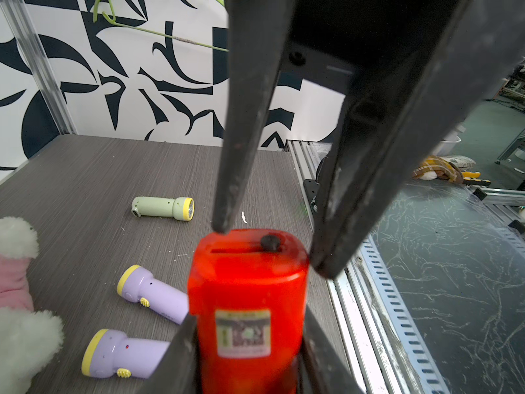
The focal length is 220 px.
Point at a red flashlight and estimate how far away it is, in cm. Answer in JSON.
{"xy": [246, 286], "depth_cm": 5.7}
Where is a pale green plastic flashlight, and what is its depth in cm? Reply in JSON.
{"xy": [146, 206], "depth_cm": 46.1}
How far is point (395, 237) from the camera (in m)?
0.496
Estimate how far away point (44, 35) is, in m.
0.586
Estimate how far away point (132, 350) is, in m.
0.269
